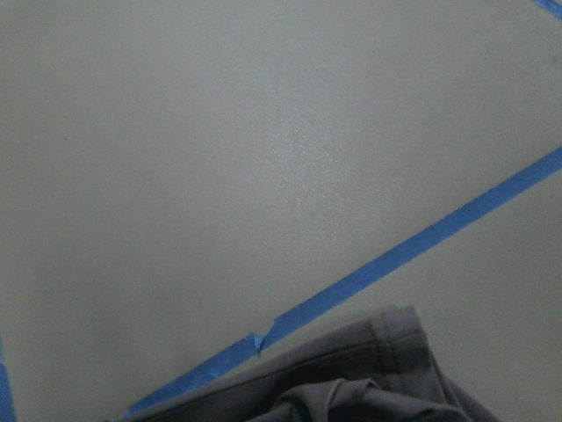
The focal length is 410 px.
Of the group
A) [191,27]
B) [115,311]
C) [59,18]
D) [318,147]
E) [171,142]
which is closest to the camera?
[115,311]

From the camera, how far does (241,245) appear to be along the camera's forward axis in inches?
9.08

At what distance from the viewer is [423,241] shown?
0.21 metres

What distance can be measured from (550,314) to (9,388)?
0.28 metres

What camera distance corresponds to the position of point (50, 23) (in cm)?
35.6

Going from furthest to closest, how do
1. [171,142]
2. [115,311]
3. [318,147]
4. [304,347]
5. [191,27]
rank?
[191,27] → [171,142] → [318,147] → [115,311] → [304,347]

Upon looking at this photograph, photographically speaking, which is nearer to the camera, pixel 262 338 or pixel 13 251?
pixel 262 338

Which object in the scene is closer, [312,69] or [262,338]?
[262,338]

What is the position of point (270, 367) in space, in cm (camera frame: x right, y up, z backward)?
(-0.5, -7.6, -19.6)

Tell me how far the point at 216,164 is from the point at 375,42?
0.14 m

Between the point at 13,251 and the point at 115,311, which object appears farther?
the point at 13,251

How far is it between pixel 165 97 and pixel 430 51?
7.41 inches

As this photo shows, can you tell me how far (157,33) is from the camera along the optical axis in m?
0.33

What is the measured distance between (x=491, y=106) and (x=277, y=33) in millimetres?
159

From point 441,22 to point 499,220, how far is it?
154 millimetres

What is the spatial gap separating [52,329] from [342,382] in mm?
161

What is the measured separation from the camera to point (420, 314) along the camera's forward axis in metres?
0.20

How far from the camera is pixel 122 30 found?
1.104 ft

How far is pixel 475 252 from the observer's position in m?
0.21

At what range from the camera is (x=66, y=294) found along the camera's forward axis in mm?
234

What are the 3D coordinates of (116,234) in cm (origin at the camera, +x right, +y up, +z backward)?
(-10.1, -1.5, -24.8)

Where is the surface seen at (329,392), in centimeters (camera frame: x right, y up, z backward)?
(2.2, -8.2, -18.2)

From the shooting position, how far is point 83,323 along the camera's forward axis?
0.22 meters
